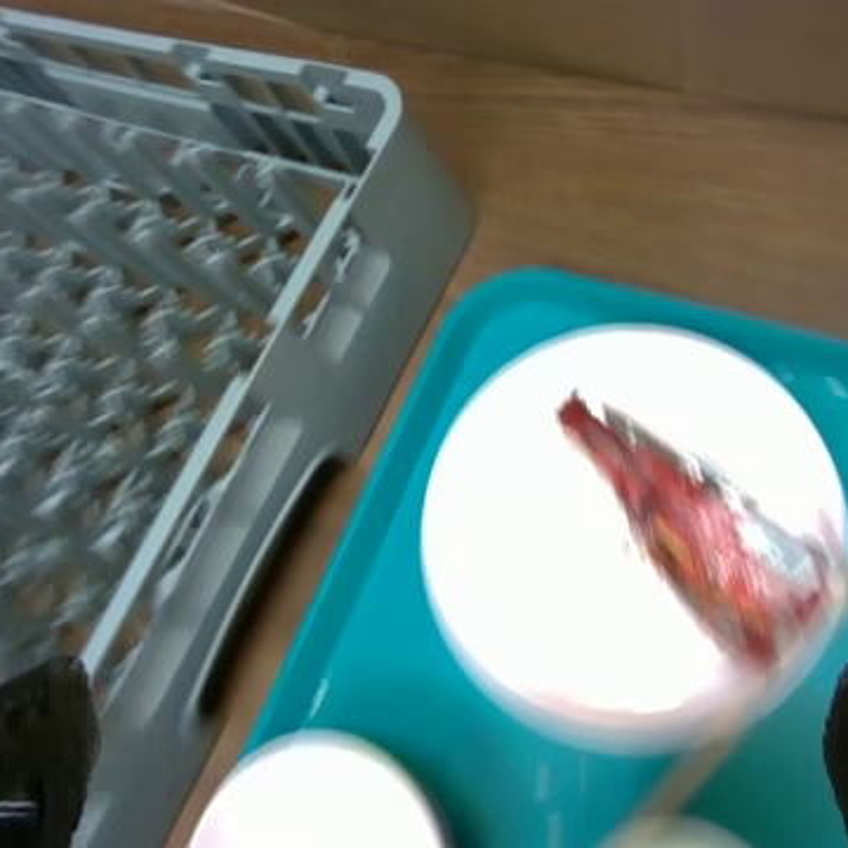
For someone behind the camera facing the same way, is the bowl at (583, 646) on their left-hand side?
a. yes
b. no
b. no
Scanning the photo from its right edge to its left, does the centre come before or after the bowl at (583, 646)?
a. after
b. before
a. after
